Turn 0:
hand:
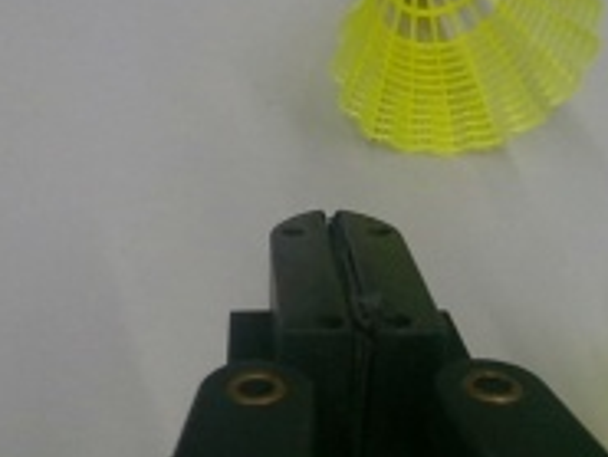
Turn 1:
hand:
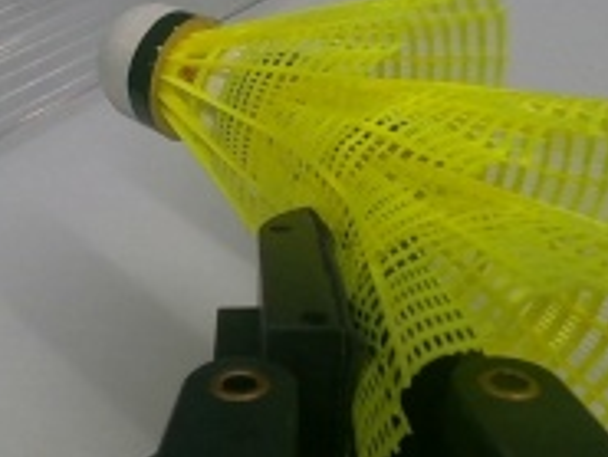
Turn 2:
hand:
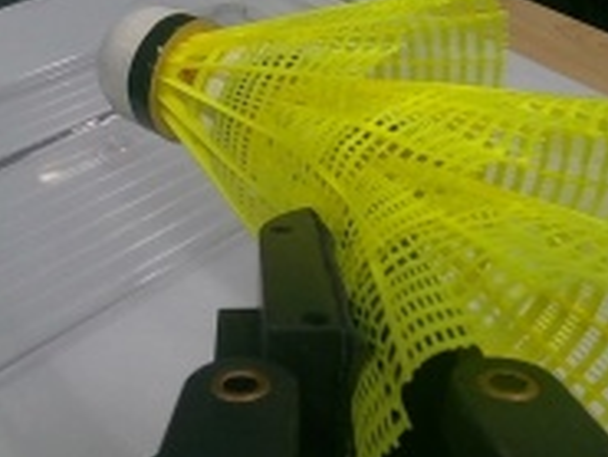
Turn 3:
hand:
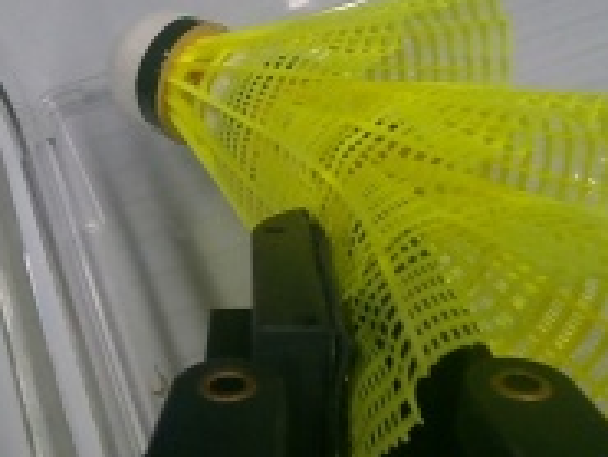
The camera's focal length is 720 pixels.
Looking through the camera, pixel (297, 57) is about 15.2 centimetres away.
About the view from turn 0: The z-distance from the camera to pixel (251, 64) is 20.8 centimetres.
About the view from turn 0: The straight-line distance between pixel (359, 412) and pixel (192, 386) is 9.1 centimetres.
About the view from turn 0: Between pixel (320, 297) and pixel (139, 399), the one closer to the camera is pixel (320, 297).
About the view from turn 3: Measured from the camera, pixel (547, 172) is 15.5 centimetres away.
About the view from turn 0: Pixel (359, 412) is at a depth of 8.4 centimetres.
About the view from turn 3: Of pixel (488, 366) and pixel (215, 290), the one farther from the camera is pixel (215, 290).
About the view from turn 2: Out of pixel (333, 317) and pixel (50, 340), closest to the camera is pixel (333, 317).
